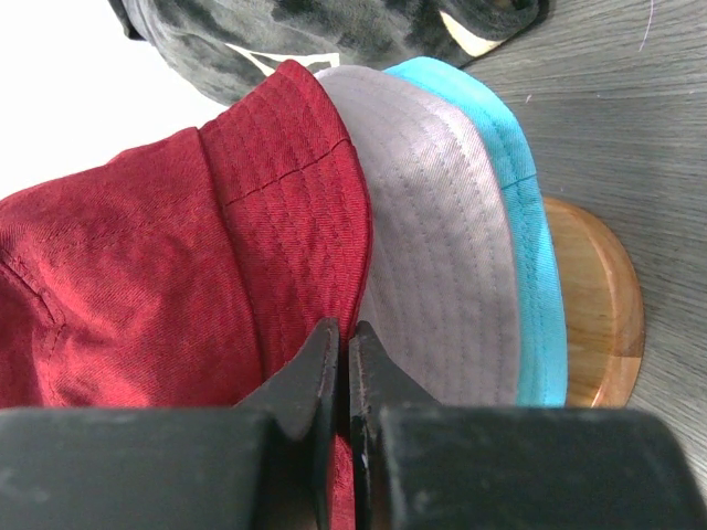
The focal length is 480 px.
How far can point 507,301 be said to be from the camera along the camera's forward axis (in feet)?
0.489

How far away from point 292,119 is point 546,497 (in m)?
0.148

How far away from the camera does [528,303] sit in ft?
0.498

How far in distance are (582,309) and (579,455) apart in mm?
224

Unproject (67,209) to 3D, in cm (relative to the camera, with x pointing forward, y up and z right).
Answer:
(15.6, 1.8, -9.4)

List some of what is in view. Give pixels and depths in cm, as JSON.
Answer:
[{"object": "round wooden stand", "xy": [597, 298], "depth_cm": 22.8}, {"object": "maroon brim", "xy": [331, 221], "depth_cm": 14.5}, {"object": "teal hat", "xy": [519, 199], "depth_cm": 15.5}, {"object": "grey hat", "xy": [431, 243], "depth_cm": 15.2}]

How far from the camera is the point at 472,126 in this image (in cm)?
15.3

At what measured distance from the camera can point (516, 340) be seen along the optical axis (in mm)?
150

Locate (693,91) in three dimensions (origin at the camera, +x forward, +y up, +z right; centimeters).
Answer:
(21.9, 8.0, 15.6)

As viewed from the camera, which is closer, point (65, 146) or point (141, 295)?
point (141, 295)

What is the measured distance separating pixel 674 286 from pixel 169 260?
21.5cm

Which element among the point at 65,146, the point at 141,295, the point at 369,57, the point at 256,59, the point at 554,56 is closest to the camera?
the point at 141,295

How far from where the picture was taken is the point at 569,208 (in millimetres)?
260

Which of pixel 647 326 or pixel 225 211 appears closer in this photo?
pixel 225 211

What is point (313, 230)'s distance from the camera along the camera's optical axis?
0.147 metres

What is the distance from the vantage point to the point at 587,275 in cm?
23.5

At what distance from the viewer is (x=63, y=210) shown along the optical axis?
15.5cm

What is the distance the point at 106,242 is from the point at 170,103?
67.5 cm
